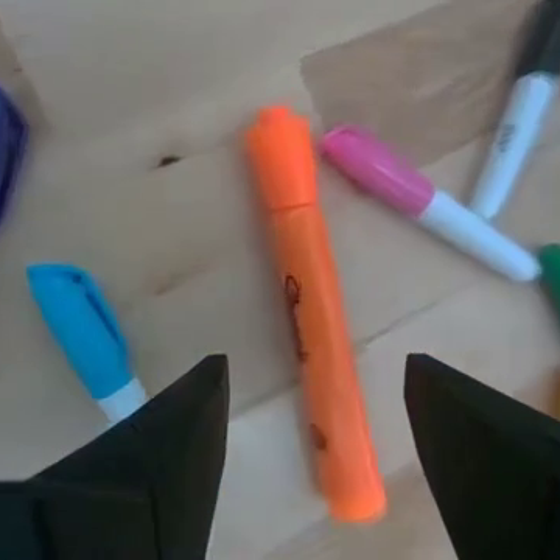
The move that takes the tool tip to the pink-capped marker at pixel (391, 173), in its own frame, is 27 mm right, 33 mm up and 59 mm forward.
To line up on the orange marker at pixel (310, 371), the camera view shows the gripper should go down.
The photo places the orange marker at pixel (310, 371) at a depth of 144 mm.
